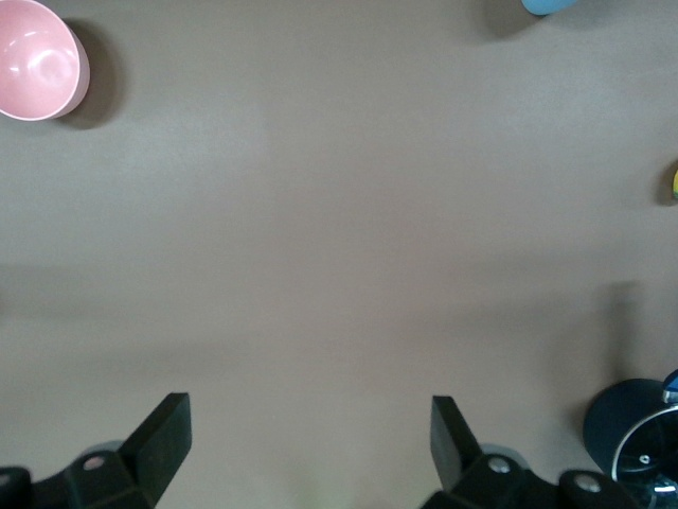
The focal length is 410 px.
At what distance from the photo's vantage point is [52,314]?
59.6cm

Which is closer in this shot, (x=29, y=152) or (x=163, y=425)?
(x=163, y=425)

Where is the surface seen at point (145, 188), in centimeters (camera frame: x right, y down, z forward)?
(-26.8, -9.3, 55.8)

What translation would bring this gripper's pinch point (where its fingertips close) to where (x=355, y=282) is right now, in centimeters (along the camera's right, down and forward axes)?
(3.0, -2.3, 41.1)

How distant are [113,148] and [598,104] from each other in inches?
25.19

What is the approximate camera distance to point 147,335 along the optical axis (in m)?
0.598

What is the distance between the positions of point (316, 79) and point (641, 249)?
0.495 m

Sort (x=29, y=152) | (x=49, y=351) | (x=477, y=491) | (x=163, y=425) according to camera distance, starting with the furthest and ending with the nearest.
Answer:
(x=49, y=351)
(x=29, y=152)
(x=163, y=425)
(x=477, y=491)

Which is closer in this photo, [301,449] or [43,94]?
[43,94]

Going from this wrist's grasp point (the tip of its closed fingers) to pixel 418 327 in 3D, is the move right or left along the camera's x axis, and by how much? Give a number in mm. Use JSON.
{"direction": "right", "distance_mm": 121}

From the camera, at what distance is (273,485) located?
0.641 m

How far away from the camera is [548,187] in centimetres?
54.3

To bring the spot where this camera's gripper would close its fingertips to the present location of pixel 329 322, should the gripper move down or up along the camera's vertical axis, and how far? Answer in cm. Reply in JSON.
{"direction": "down", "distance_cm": 3.6}

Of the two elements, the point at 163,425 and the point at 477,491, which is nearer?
the point at 477,491

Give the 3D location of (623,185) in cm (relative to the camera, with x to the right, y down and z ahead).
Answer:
(37.5, -9.5, 54.0)

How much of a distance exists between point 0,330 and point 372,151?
1.982ft

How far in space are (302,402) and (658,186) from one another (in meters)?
0.576

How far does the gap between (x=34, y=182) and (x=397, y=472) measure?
67.5 cm

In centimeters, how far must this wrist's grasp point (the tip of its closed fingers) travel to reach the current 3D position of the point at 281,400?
48.1

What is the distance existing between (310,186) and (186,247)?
194mm

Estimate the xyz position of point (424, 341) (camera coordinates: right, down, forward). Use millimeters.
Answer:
(119, 123, 588)

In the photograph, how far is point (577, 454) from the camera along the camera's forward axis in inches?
24.26

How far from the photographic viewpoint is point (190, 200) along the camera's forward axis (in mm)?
560

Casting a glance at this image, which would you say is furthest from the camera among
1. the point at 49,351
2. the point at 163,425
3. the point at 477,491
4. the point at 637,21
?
the point at 49,351

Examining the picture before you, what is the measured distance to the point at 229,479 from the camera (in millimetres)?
641

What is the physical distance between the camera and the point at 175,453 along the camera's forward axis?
0.450 feet

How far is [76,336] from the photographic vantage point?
602 millimetres
